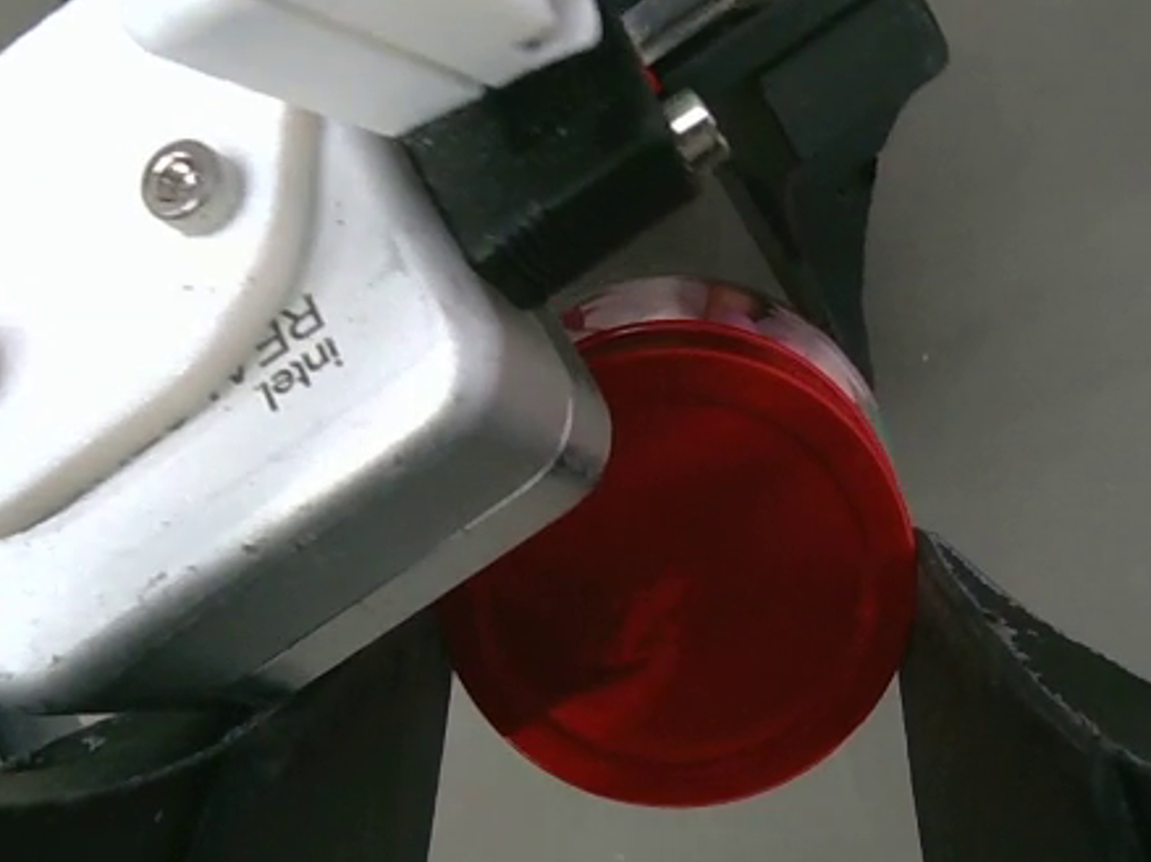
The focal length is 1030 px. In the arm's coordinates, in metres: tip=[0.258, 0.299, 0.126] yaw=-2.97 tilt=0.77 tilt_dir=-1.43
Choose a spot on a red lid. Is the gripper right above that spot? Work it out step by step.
Red lid: at (682, 645)
Spot straight below the gripper: (681, 556)
Offset right in the picture ≈ 0.000 m
Offset up in the picture ≈ -0.006 m
Picture right, in the arm's axes = (cos(yaw), sin(yaw)) = (cos(-2.97), sin(-2.97)) = (-0.985, -0.171)
Picture up, in the arm's axes = (-sin(yaw), cos(yaw)) = (0.171, -0.985)
Move = offset right · picture right + offset up · picture up = 0.000 · (-0.985, -0.171) + (-0.006) · (0.171, -0.985) = (-0.001, 0.006) m
New position = tip + move = (0.258, 0.299) + (-0.001, 0.006) = (0.257, 0.305) m
Distance to move = √((-0.001)² + 0.006²) = 0.006 m
Lined up (within 0.02 m)? 0.006 < 0.02, so yes
